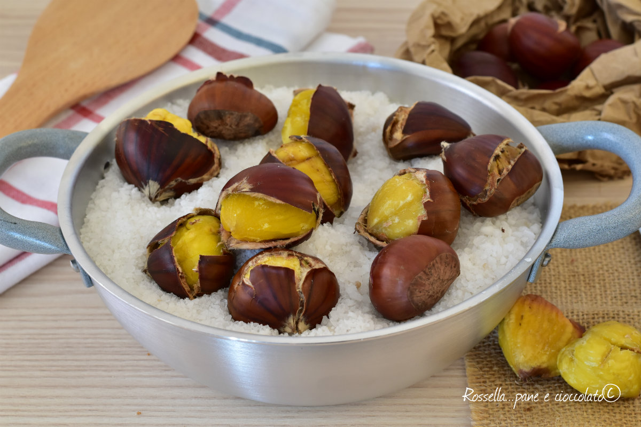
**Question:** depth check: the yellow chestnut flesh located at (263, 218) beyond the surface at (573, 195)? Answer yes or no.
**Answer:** No.

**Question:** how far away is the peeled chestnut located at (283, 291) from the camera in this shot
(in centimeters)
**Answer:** 29.0

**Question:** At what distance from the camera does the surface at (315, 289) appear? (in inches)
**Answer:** 11.6

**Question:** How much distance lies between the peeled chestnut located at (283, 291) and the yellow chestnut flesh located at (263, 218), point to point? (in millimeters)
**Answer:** 26

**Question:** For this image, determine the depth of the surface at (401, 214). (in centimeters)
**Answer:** 31.3

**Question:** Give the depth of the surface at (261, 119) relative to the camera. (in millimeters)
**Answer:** 364

